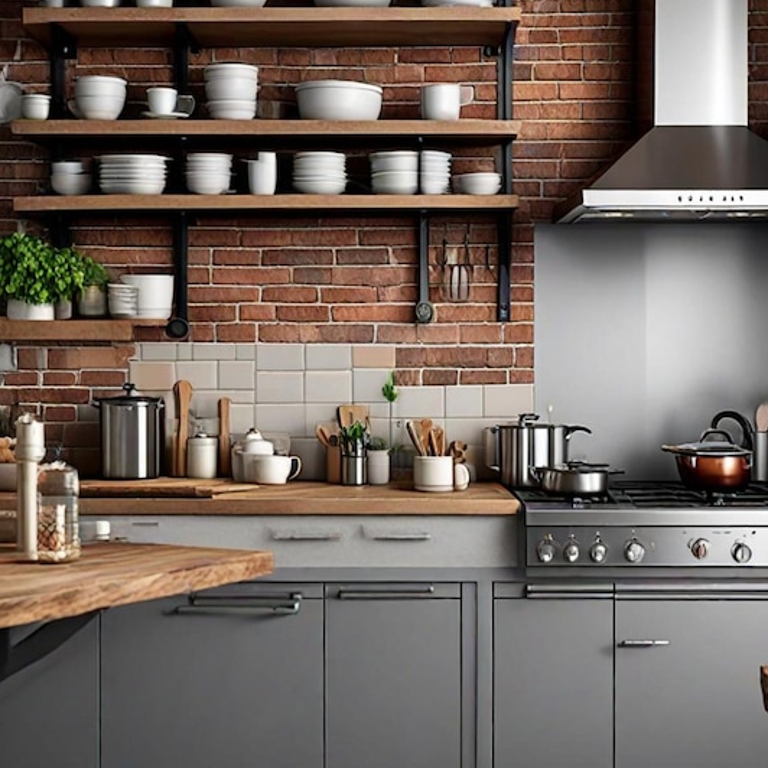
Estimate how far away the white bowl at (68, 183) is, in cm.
469.1
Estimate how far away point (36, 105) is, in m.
4.637
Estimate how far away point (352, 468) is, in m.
4.590
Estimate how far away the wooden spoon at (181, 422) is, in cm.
477.0
